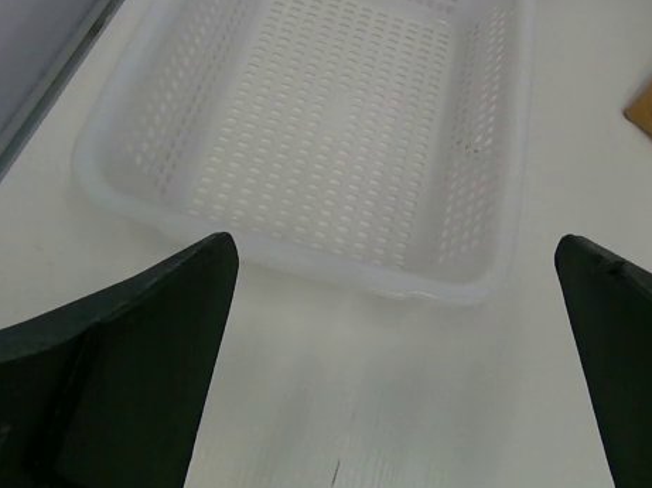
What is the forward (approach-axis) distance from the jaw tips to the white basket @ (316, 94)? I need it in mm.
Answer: about 284 mm
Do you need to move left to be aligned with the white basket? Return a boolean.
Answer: true
